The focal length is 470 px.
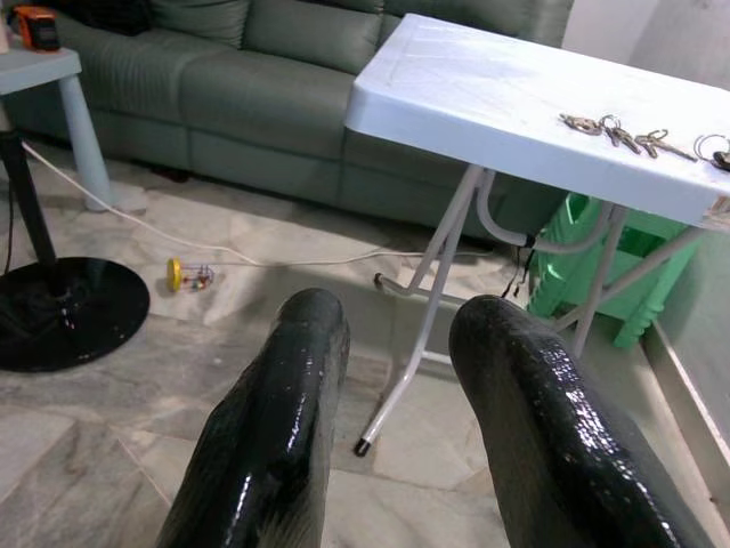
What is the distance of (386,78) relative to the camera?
518mm

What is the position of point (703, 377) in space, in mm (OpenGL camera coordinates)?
(830, -267, -1184)

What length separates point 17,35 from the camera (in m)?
1.169

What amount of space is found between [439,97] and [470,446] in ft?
2.610

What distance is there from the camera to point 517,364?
7.4 centimetres

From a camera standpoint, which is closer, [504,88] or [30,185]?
[504,88]

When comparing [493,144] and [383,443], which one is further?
[383,443]

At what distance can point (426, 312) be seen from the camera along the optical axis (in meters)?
1.009

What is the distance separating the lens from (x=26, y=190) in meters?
0.875

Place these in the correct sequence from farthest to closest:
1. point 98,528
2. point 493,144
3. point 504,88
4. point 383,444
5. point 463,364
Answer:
point 383,444 > point 98,528 > point 504,88 > point 493,144 > point 463,364

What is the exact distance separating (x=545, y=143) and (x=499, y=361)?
421mm

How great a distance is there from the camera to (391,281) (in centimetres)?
138.2

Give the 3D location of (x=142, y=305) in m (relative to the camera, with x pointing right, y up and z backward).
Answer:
(-0.567, -0.080, -1.122)

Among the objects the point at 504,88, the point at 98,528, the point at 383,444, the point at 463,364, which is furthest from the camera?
the point at 383,444

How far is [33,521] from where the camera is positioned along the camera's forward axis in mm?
761

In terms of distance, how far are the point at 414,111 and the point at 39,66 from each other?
1098 mm

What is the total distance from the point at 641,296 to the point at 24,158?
149.2cm

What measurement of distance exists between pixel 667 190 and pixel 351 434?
76.7cm

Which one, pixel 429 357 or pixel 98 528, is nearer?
pixel 98 528

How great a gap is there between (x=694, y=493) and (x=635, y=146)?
38.21 inches

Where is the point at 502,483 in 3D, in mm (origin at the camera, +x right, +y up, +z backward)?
(21, -35, -77)

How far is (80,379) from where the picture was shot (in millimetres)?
961

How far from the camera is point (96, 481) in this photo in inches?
32.36
